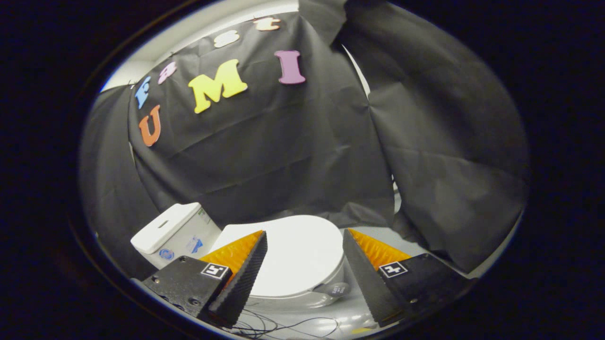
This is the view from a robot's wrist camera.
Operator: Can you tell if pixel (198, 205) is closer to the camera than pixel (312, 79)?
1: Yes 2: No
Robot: 1
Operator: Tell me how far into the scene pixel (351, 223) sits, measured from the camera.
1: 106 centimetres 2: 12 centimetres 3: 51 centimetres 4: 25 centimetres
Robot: 1
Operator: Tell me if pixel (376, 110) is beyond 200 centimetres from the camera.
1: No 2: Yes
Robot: 1
